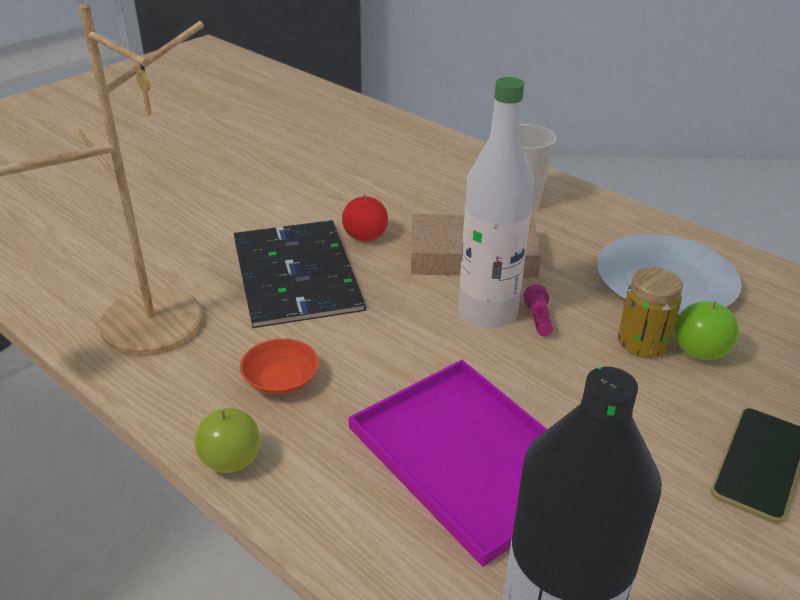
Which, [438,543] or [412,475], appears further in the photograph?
[412,475]

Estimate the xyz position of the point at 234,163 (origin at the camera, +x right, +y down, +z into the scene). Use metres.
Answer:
(-0.271, -0.223, 1.353)

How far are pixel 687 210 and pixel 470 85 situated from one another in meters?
0.951

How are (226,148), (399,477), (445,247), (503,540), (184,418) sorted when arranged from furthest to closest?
1. (226,148)
2. (445,247)
3. (184,418)
4. (399,477)
5. (503,540)

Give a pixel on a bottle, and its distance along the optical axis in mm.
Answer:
(497, 217), 925 mm

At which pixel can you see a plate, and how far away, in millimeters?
[675, 256], 1141 millimeters

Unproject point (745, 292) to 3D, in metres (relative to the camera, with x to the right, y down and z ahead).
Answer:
(0.454, -0.010, 1.086)

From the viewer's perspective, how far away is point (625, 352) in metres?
0.987

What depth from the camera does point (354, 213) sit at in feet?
3.725

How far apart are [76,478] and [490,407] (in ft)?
4.783

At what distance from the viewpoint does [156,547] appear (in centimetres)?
186.1

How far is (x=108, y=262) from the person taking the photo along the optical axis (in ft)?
3.684

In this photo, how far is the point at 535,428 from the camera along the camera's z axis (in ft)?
2.864

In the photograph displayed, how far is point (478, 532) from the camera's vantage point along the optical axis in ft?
2.537

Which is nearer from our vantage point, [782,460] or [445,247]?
[782,460]

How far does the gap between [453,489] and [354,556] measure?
0.397 feet

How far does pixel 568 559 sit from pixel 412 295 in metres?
0.583

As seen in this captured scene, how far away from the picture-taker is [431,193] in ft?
4.210

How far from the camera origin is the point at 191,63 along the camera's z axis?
1.696 meters
